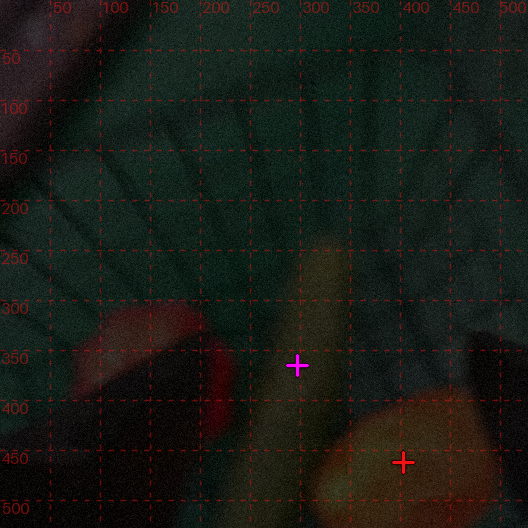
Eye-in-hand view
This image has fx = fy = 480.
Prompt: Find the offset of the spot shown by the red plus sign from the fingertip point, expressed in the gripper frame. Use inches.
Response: 1.4 to the right, 3.6 down, 2.6 forward

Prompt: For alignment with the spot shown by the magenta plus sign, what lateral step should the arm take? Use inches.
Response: 0.4 to the left

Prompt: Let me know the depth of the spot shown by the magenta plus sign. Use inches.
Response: 9.1

